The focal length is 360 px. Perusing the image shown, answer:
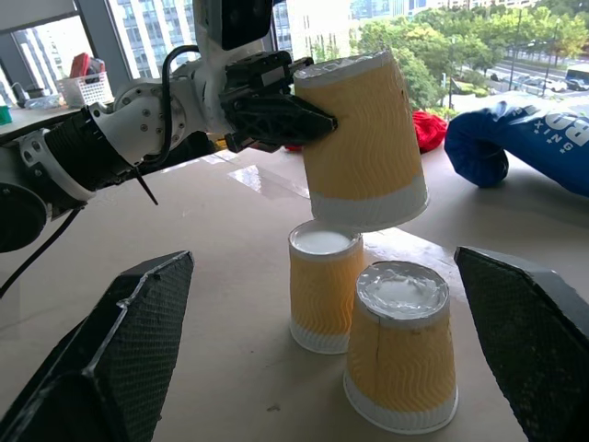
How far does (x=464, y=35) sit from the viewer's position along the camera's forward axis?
101.4 cm

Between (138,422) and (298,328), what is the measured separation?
0.736 feet

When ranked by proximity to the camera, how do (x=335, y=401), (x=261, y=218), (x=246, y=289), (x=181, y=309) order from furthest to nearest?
(x=261, y=218)
(x=246, y=289)
(x=335, y=401)
(x=181, y=309)

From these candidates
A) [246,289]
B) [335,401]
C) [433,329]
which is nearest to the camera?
[433,329]

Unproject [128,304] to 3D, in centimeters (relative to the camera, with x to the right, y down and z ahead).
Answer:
(-3.0, 1.6, 6.7)

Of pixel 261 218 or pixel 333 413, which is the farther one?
pixel 261 218

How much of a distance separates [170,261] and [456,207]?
427mm

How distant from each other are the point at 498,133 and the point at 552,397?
0.417m

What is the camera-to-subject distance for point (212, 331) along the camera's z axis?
0.320 m

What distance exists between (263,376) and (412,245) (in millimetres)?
209

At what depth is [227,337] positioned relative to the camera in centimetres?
31.2

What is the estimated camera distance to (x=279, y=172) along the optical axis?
629 mm

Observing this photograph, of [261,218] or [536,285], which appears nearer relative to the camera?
[536,285]

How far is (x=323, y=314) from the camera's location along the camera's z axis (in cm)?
26.0

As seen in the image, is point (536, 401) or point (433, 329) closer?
point (536, 401)

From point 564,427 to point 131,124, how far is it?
11.89 inches

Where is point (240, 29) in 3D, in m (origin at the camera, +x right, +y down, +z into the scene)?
(-0.032, -0.126, 0.239)

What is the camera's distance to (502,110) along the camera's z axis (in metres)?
0.410

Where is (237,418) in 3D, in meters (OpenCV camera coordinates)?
(-0.035, 0.134, 0.244)

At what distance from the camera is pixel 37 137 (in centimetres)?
27.7

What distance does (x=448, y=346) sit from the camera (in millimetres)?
200

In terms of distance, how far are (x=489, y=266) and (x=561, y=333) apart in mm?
24

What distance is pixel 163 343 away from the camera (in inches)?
3.10
